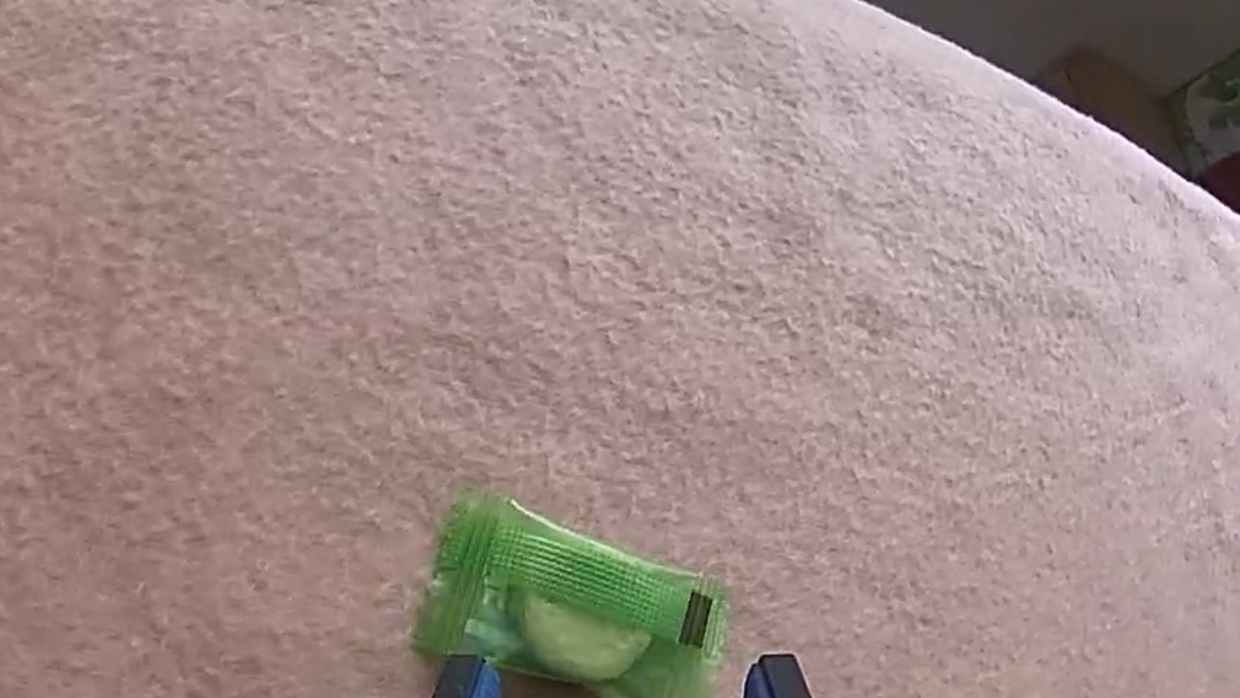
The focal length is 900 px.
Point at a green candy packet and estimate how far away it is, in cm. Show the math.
Location: (524, 589)
Edge pixels: (432, 566), (722, 651)
Apparent size = sqrt((722 - 432)^2 + (651 - 566)^2) = 302 px
Real size: about 4.6 cm
Depth = focal length * real size / apparent size = 900 * 4.6 / 302 = 13.7 cm
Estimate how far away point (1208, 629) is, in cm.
20.2
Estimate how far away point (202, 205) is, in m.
0.12
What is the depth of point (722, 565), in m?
0.15
